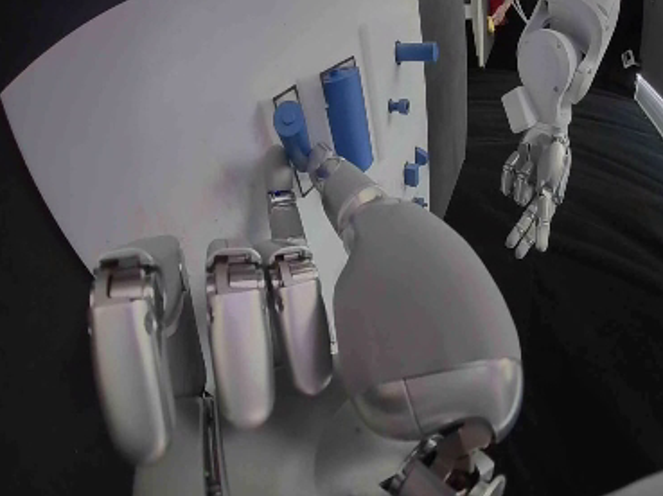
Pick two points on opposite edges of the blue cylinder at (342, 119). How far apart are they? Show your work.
Real size ≈ 2.4 cm
Edges: (330, 122), (365, 116)
Apparent size = sqrt((365 - 330)^2 + (122 - 116)^2) = 36 px
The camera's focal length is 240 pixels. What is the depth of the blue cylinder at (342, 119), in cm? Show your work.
Depth = focal length * real size / apparent size = 240 * 2.4 / 36 = 16.0 cm
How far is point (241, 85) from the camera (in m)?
0.12
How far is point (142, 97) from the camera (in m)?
0.08
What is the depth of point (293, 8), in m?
0.13
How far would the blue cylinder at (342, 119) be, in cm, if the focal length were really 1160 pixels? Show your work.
Depth = focal length * real size / apparent size = 1160 * 2.4 / 36 = 77.3 cm
